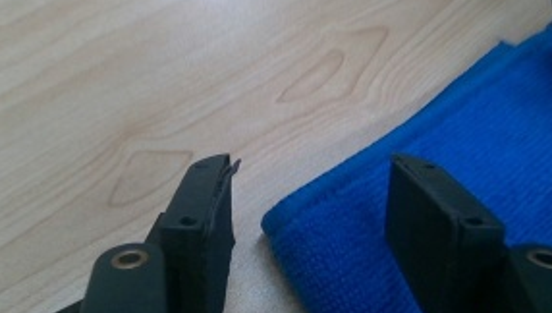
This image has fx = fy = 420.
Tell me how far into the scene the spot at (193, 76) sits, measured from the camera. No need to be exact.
16 cm
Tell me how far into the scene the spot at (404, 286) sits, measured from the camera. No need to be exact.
10 cm
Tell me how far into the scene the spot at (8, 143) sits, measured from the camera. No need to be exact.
14 cm
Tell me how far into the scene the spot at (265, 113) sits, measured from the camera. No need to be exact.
15 cm
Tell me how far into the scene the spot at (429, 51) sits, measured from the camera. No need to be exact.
18 cm
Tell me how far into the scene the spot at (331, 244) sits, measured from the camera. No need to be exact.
11 cm
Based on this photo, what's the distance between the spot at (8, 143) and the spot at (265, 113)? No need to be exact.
9 cm
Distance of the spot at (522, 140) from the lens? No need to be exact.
15 cm
